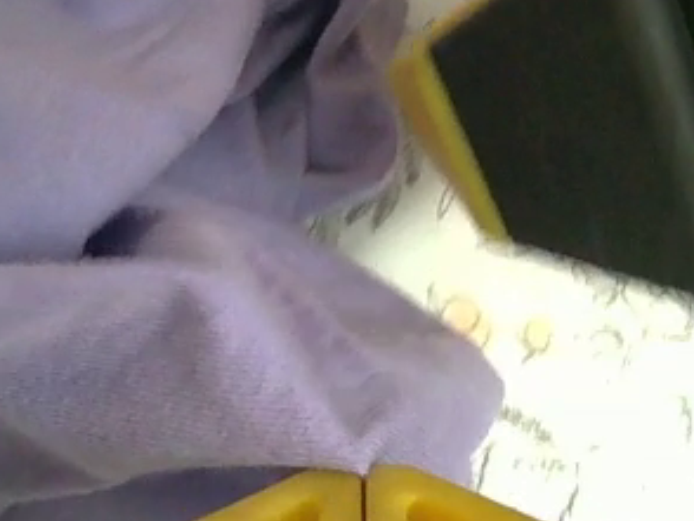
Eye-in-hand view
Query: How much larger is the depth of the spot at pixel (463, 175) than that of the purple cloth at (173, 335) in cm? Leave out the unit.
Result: 2.1
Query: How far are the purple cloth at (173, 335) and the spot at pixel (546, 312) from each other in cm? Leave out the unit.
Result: 13.2
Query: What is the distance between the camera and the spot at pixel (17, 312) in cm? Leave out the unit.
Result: 11.9
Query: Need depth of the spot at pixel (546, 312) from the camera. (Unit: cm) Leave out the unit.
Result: 23.0
